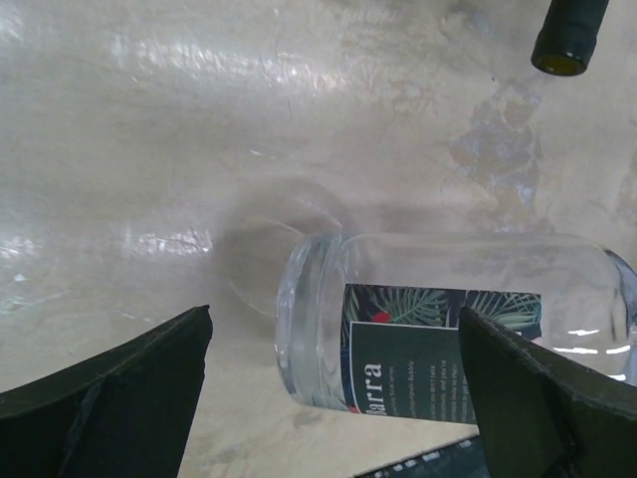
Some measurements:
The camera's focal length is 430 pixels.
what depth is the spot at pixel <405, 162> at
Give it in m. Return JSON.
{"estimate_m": 0.272}

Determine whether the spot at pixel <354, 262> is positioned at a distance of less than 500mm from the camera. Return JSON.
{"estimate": true}

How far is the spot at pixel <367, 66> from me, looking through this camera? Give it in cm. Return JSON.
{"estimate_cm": 24.1}

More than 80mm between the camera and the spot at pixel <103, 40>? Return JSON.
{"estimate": true}

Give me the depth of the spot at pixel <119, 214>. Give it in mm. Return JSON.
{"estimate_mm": 212}

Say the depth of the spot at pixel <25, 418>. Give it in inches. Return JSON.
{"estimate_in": 2.6}

